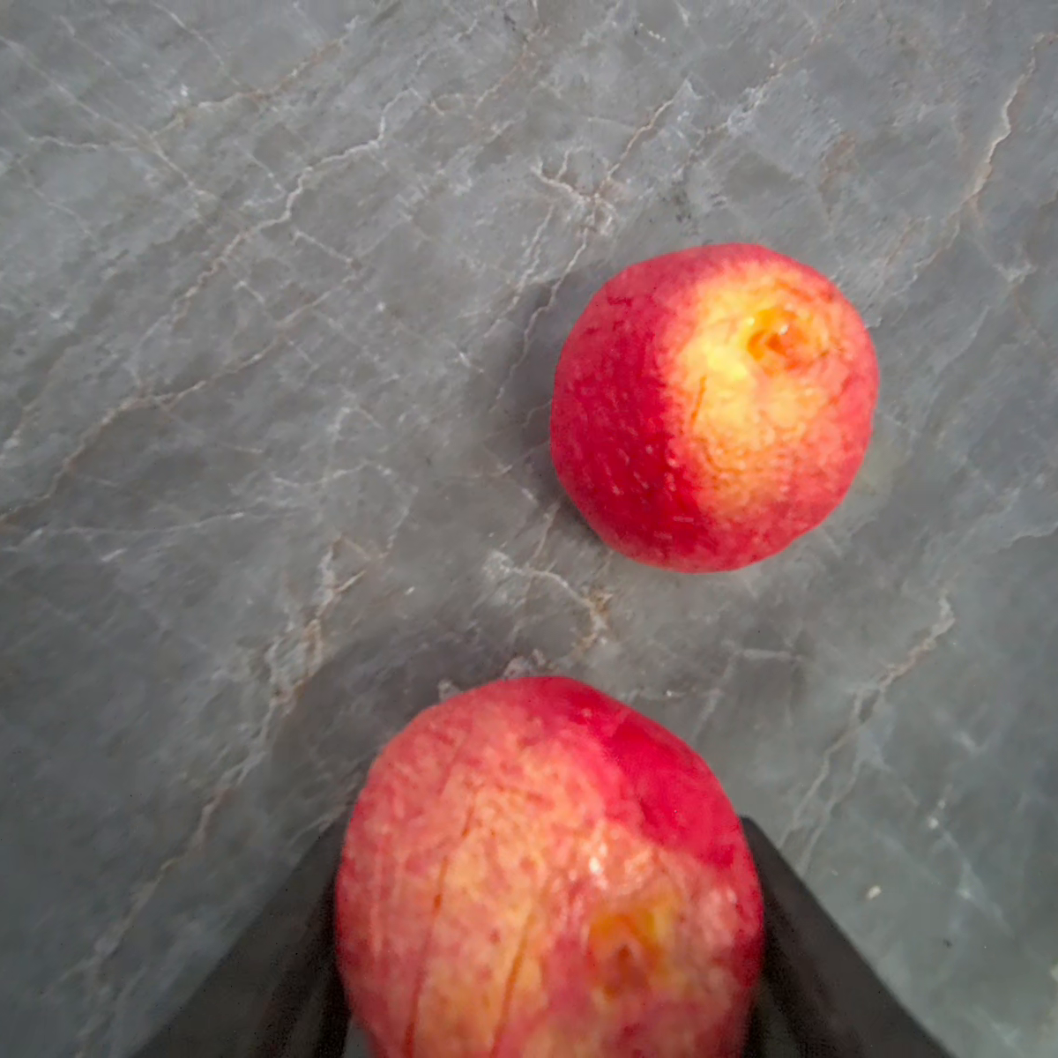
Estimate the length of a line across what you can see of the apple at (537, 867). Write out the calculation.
Physical size: about 4.9 cm
Edge pixels: (339, 867), (754, 867)
Size in the image = 754 - 339 = 415 px
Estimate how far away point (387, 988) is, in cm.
6.0
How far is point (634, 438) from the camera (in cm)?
8.7
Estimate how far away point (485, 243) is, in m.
0.13
